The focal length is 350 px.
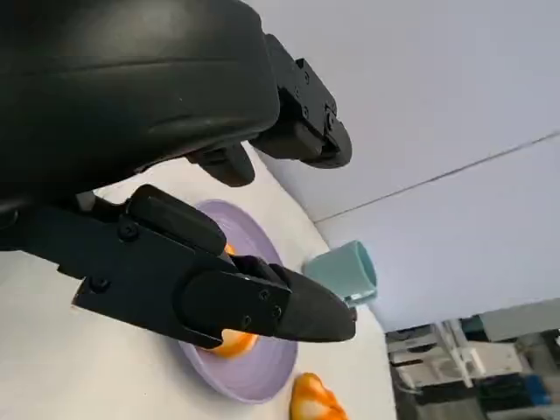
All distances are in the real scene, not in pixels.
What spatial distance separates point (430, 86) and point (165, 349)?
0.485 metres

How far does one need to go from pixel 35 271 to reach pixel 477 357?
11.598ft

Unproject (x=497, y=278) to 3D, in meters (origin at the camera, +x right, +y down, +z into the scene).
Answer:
(0.447, 0.142, 0.719)

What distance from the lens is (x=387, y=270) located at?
2.518 ft

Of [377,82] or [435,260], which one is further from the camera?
[435,260]

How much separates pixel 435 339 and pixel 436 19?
156.4 centimetres

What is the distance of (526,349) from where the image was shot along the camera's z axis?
3074 millimetres

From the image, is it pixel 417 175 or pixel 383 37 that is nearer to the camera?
pixel 383 37

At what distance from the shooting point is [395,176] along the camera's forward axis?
609mm

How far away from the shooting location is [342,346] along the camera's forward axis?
0.608m

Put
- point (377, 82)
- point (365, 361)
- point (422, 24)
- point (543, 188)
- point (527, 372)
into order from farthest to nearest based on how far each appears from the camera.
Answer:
point (527, 372) > point (365, 361) > point (543, 188) > point (377, 82) > point (422, 24)

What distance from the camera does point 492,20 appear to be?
1.437 ft

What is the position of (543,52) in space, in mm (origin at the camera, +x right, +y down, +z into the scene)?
(342, -210, 450)

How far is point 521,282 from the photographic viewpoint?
71.1cm

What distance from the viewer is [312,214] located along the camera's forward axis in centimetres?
70.3

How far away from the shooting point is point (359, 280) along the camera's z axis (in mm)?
527

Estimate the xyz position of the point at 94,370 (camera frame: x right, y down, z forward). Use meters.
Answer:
(-0.124, 0.104, 0.222)

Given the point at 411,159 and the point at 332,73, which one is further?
the point at 411,159

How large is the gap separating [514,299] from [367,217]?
1.286ft

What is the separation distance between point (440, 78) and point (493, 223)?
303mm

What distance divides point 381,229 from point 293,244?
208 mm

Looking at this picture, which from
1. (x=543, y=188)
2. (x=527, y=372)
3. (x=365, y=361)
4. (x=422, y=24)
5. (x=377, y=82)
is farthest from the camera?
(x=527, y=372)

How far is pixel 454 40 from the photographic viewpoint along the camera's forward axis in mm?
460
